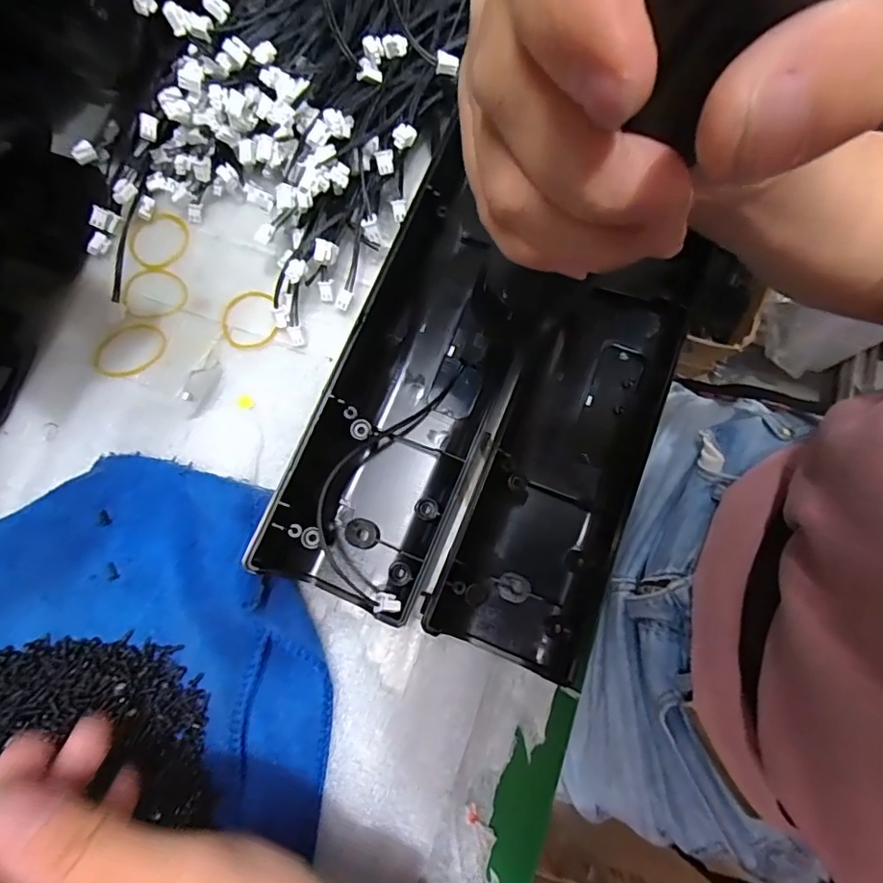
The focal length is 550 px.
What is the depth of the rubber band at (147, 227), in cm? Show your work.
Edge pixels: (127, 241), (189, 241)
Physical span ≈ 3.1 cm
Span in pixels = 189 − 127 = 62 px
Distance from the camera = focal length × physical span / span in pixels = 550 × 3.1 / 62 = 27.5 cm
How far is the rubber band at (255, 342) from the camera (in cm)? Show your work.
Edge pixels: (249, 290), (249, 350)
Physical span ≈ 3.0 cm
Span in pixels = 350 − 290 = 60 px
Distance from the camera = focal length × physical span / span in pixels = 550 × 3.0 / 60 = 27.5 cm
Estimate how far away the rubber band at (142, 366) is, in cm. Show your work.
Edge pixels: (96, 349), (166, 349)
Physical span ≈ 3.3 cm
Span in pixels = 166 − 96 = 70 px
Distance from the camera = focal length × physical span / span in pixels = 550 × 3.3 / 70 = 25.9 cm
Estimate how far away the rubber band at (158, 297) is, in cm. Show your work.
Edge pixels: (121, 295), (188, 295)
Physical span ≈ 3.3 cm
Span in pixels = 188 − 121 = 67 px
Distance from the camera = focal length × physical span / span in pixels = 550 × 3.3 / 67 = 27.1 cm
